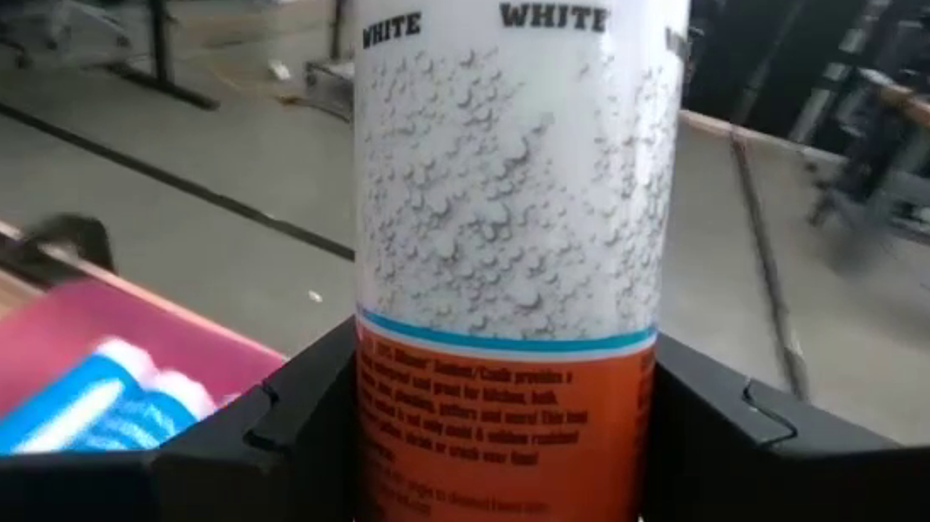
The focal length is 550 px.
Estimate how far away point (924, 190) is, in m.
2.632
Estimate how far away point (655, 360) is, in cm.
8.0
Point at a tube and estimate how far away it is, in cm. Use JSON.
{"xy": [523, 43], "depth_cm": 6.3}
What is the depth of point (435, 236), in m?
0.068
